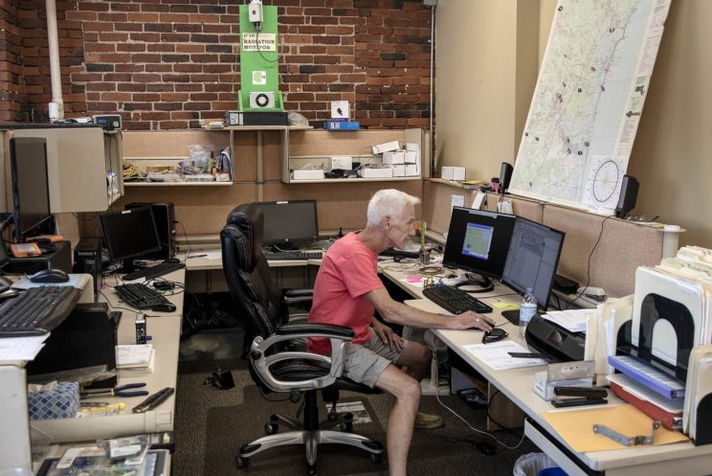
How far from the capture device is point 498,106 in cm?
425

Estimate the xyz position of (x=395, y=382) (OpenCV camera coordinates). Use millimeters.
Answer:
(163, 589, 2708)

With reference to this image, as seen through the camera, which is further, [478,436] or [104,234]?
[104,234]

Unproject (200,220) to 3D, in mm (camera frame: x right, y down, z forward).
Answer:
(-1168, -130, 5020)

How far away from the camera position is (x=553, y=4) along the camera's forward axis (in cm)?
376

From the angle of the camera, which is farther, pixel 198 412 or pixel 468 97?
pixel 468 97

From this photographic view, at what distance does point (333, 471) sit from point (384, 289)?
87cm

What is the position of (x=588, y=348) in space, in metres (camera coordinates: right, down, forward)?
(0.74, 0.35, 2.10)

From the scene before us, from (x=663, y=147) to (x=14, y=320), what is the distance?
104 inches

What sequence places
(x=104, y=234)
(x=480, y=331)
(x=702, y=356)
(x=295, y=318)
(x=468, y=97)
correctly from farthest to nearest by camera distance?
1. (x=468, y=97)
2. (x=104, y=234)
3. (x=295, y=318)
4. (x=480, y=331)
5. (x=702, y=356)

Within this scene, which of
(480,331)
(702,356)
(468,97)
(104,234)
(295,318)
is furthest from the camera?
(468,97)

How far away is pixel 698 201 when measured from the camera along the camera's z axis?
2741mm

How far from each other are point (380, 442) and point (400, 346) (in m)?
0.50

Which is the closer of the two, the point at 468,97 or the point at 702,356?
the point at 702,356

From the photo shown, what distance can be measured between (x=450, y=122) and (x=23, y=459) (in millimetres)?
4226

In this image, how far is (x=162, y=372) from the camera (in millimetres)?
2314

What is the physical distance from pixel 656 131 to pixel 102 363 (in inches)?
98.5

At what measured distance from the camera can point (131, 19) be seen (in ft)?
16.3

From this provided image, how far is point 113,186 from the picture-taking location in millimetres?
3903

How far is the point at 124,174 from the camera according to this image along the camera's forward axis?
15.4 feet

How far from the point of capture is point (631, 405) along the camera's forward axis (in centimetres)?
195

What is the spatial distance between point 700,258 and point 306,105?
380 cm

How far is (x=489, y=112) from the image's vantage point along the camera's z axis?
4392 mm
